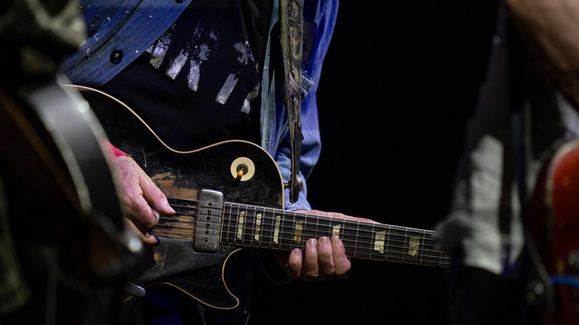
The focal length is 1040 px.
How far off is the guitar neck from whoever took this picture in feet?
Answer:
4.7
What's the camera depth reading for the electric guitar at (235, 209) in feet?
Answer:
4.6
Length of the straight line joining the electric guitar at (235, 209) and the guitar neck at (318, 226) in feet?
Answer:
0.4
